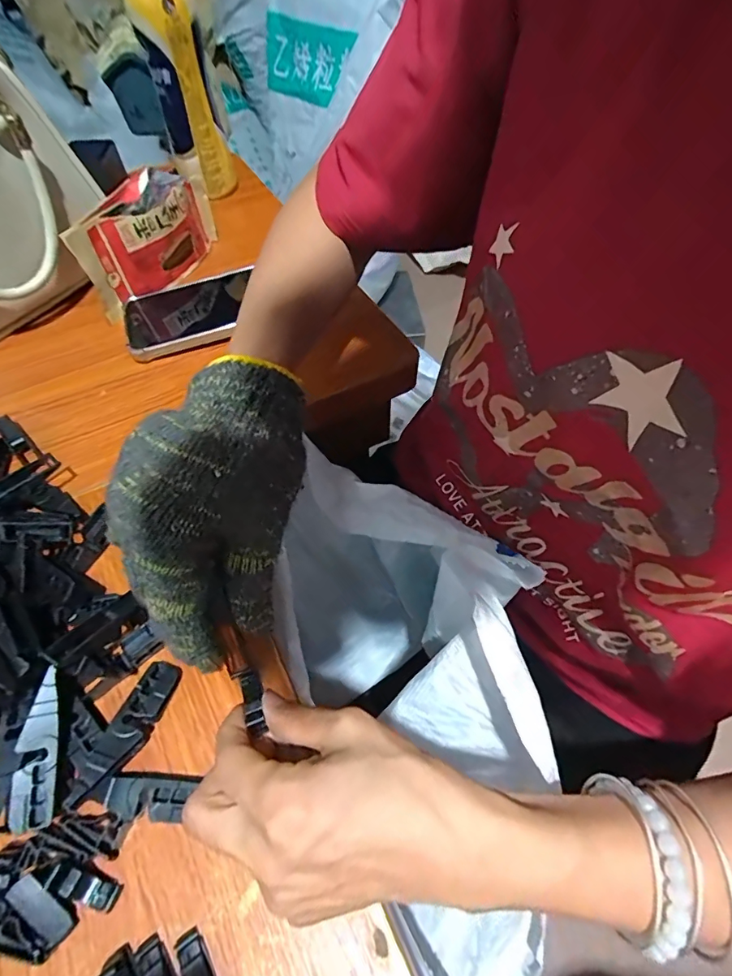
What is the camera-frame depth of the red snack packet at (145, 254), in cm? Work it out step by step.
Opposite edges: (99, 294), (206, 201)
Physical span across the view ≈ 13.4 cm
Apparent span = √((206 − 99)² + (294 − 201)²) = 142 px
Focal length ≈ 460 px
Depth = focal length × physical span / apparent span = 460 × 13.4 / 142 = 43.4 cm
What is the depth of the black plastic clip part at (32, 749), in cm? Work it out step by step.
Opposite edges: (50, 665), (32, 830)
Physical span across the view ≈ 7.5 cm
Apparent span = √((50 − 32)² + (830 − 665)²) = 166 px
Depth = focal length × physical span / apparent span = 460 × 7.5 / 166 = 20.8 cm
